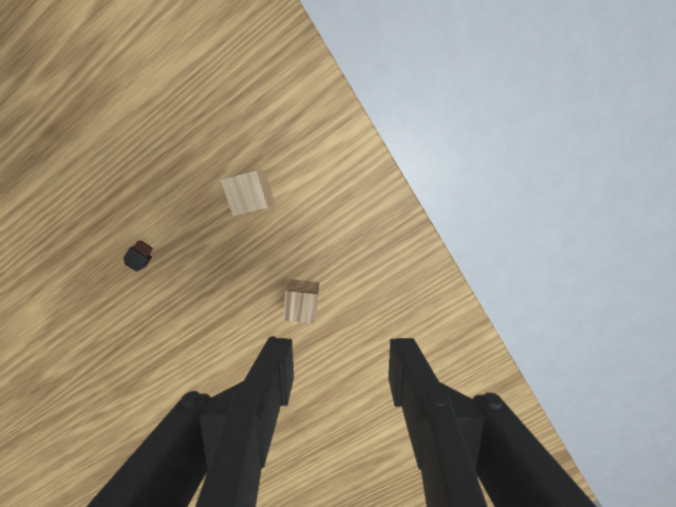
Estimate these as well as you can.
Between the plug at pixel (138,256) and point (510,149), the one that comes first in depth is the plug at pixel (138,256).
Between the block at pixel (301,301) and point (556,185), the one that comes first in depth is the block at pixel (301,301).
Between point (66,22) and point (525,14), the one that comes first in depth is point (66,22).
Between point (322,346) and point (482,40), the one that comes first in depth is point (322,346).
